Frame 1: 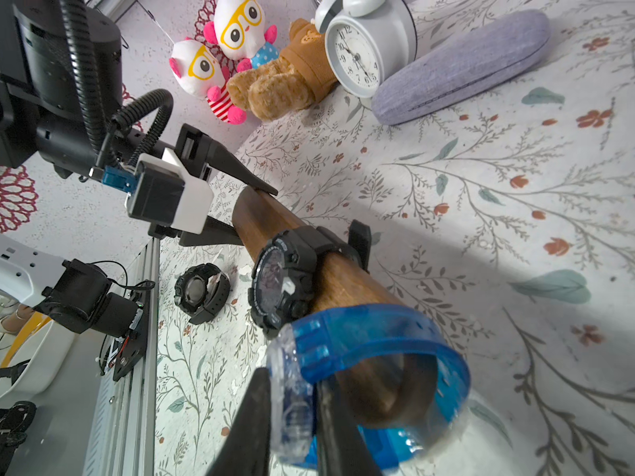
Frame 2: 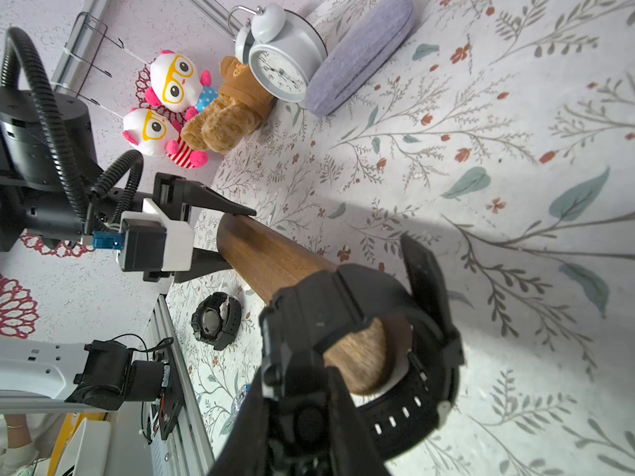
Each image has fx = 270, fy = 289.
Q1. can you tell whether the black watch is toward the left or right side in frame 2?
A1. left

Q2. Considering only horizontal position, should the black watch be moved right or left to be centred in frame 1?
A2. right

